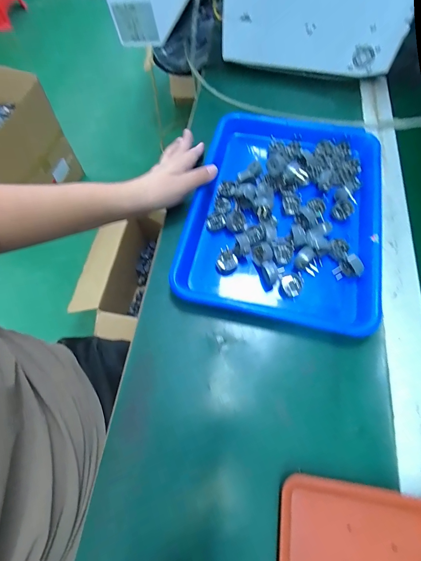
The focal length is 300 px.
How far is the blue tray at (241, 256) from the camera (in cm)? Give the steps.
Edges: (274, 118), (274, 321)
Physical span ≈ 29.1 cm
Span in pixels = 321 - 118 = 203 px
Distance from the camera = focal length * physical span / span in pixels = 300 * 29.1 / 203 = 43.0 cm
